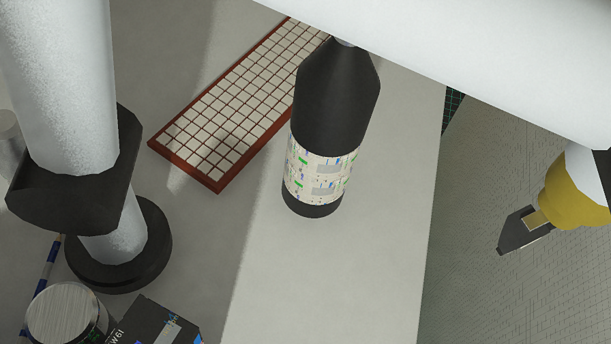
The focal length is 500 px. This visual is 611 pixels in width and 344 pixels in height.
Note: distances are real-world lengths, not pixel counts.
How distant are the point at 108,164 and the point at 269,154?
1.065 ft

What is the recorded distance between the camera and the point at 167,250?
2.022 ft

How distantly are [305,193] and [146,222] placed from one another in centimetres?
20.2

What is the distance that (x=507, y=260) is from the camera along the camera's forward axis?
0.93 meters

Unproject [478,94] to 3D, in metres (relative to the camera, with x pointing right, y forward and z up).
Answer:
(0.091, 0.265, 0.041)

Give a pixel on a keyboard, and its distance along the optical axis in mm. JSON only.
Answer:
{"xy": [239, 108], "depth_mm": 758}

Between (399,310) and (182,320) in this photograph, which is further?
(399,310)

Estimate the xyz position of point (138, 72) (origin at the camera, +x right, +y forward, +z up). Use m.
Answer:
(-0.264, 0.792, 0.158)

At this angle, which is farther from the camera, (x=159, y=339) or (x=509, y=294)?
(x=509, y=294)

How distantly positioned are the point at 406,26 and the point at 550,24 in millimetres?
67

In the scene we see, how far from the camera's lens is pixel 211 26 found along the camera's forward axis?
0.86 meters

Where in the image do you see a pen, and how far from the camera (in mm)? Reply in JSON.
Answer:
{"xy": [42, 280], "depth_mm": 600}

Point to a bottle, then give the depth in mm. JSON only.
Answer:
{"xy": [327, 125], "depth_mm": 511}

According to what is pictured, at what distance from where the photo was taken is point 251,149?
2.368ft

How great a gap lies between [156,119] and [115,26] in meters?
0.21

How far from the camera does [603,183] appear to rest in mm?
284

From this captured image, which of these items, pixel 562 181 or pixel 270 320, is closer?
pixel 562 181

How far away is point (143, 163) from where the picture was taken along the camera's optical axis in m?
0.71

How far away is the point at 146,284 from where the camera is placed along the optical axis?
0.61 meters

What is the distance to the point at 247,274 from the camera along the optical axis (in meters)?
0.64
